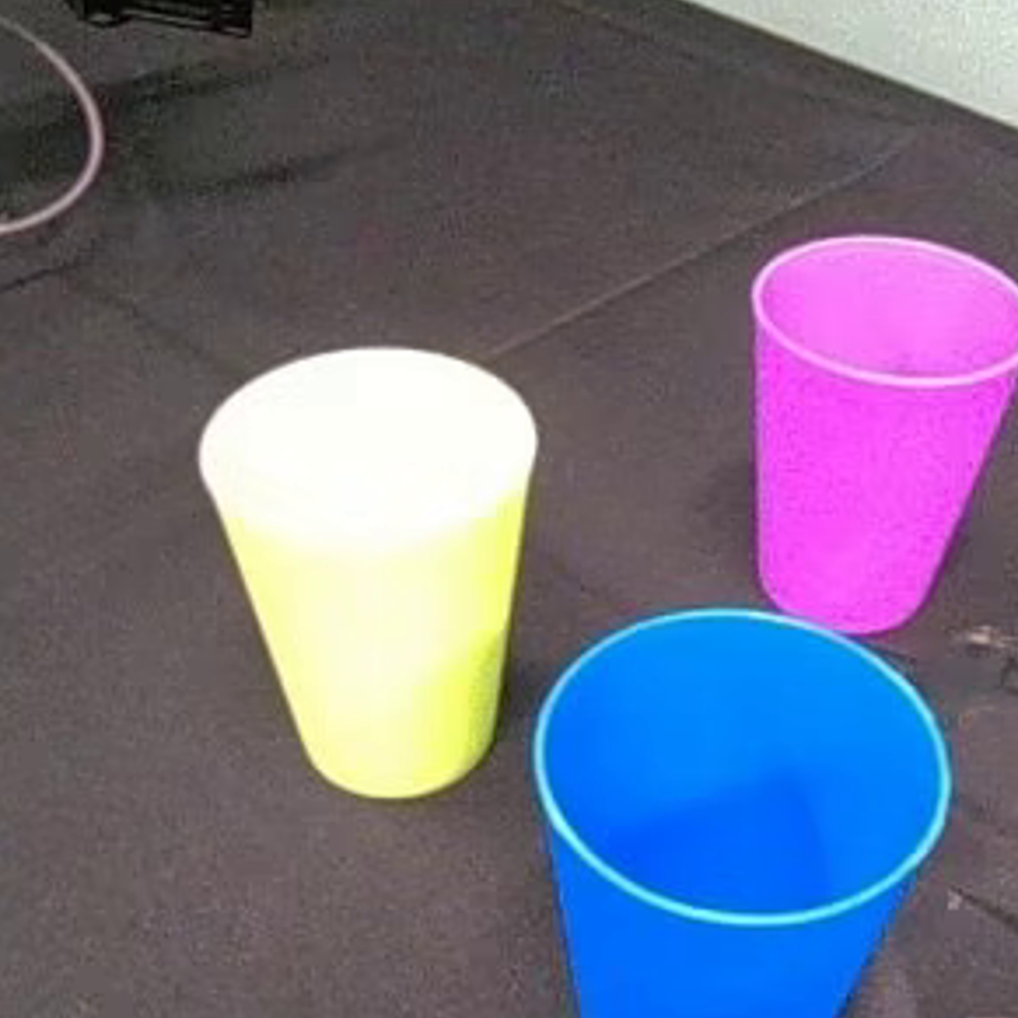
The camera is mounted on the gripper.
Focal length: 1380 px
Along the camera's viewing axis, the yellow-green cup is 0.30 m out.
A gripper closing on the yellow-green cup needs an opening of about 0.06 m.
